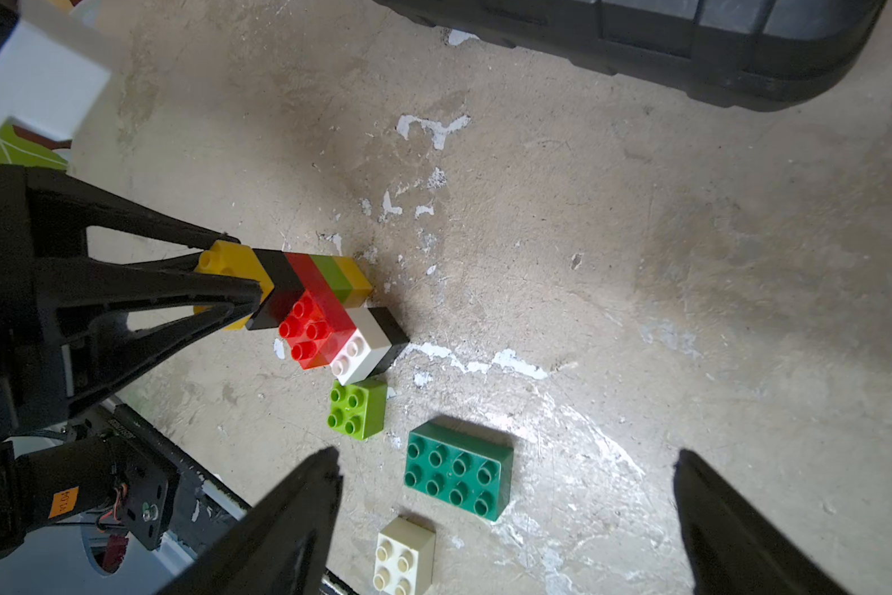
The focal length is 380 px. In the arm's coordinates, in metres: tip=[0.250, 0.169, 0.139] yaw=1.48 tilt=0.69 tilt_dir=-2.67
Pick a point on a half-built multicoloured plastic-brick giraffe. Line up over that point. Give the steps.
Half-built multicoloured plastic-brick giraffe: at (316, 294)
Spot straight below the gripper: (594, 378)
Gap right in the image ≈ -0.152 m
Gap up in the image ≈ 0.042 m
Image right, in the arm's axes = (cos(yaw), sin(yaw)) = (cos(1.48), sin(1.48)) = (0.091, 0.996)
Image up, in the arm's axes = (-sin(yaw), cos(yaw)) = (-0.996, 0.091)
Move = gap right × image right + gap up × image up = -0.152 × (0.091, 0.996) + 0.042 × (-0.996, 0.091) = (-0.056, -0.148) m
Goal = tip + move = (0.250, 0.169) + (-0.056, -0.148) = (0.194, 0.021) m
Length of the move = √((-0.056)² + (-0.148)²) = 0.158 m
Lined up already (within 0.02 m)? 0.158 ≥ 0.02, so no
